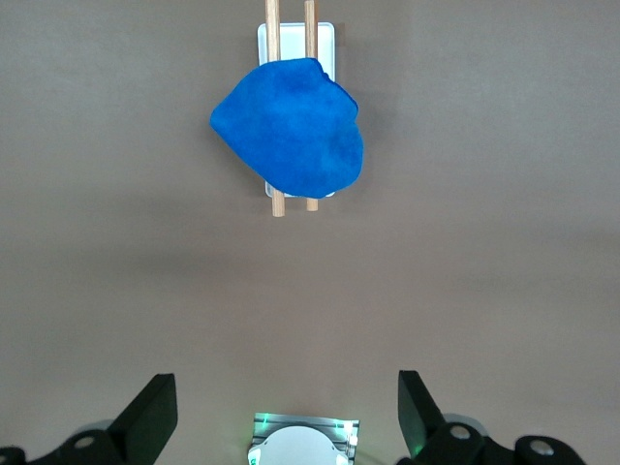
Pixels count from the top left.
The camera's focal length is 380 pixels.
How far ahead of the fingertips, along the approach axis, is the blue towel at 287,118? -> 26.0 cm
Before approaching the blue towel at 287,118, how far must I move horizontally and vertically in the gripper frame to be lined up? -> left 1.8 cm, up 16.9 cm
